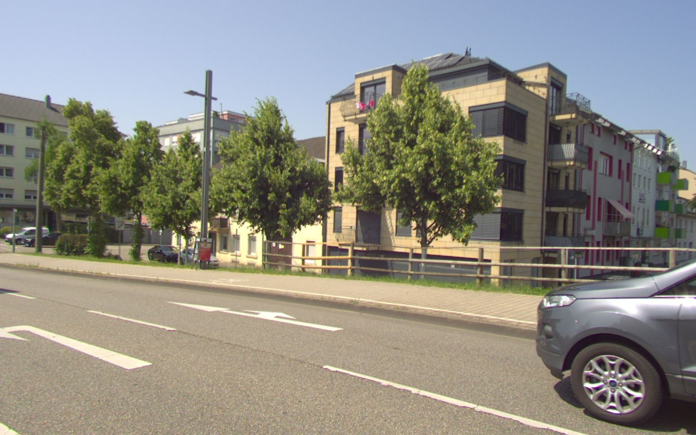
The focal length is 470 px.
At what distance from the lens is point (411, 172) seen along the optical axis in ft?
43.3

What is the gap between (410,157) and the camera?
13749 millimetres

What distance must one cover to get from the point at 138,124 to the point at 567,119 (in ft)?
89.4

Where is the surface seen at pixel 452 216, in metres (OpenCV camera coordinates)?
(3.02, -0.03, 13.67)

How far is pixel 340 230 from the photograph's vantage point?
32.2 meters

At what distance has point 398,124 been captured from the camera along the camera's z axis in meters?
14.8

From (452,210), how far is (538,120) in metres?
16.9

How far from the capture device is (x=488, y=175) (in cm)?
1405

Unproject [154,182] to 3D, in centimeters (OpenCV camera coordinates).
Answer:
(-1028, -181, 2485)

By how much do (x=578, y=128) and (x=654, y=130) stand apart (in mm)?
24535

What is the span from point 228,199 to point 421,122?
9.38 metres

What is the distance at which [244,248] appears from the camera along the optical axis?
39.6 metres

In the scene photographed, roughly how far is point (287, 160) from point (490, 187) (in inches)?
364

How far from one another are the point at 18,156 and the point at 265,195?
60967 millimetres

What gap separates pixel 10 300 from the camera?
1058 cm

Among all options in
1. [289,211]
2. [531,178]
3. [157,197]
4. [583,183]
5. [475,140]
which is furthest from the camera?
[583,183]

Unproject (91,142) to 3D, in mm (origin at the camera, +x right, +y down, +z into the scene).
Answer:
(-18945, -5417, 34554)

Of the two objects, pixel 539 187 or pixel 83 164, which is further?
pixel 83 164

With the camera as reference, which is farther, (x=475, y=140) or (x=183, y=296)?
(x=475, y=140)

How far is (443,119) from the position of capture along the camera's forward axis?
15.1m

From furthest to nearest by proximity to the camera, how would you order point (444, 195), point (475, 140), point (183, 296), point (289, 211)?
point (289, 211), point (475, 140), point (444, 195), point (183, 296)

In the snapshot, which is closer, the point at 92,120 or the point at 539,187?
the point at 539,187

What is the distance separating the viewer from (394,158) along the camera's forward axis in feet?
50.8
